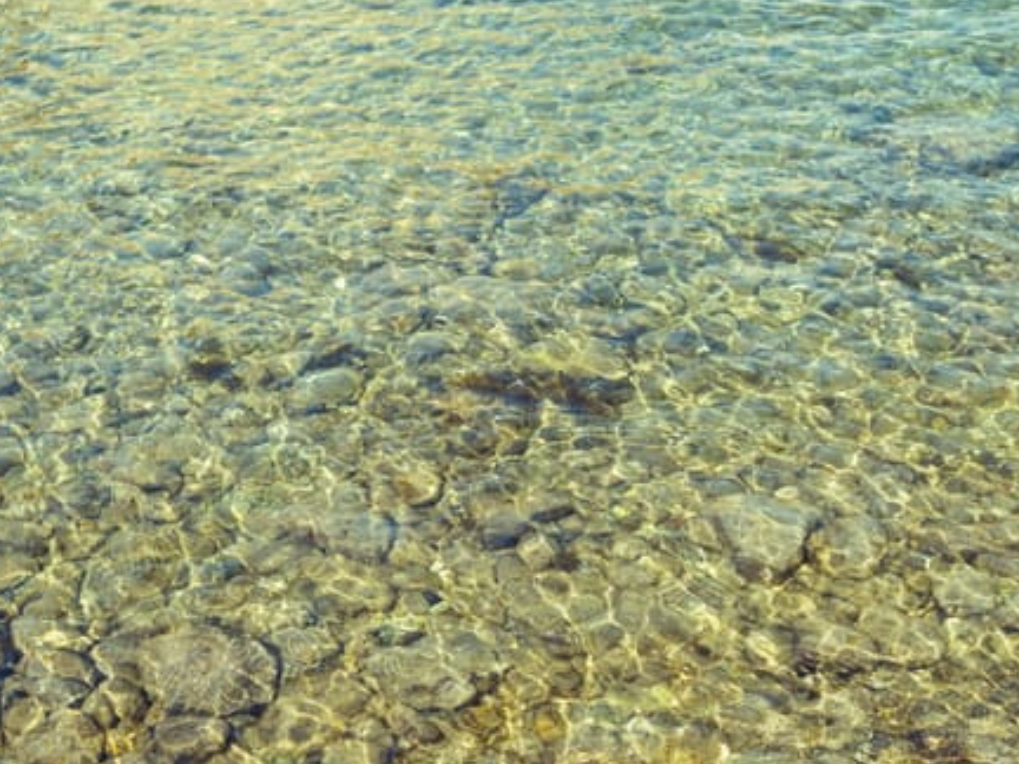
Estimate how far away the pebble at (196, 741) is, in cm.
557.4
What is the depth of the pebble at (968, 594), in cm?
639.5
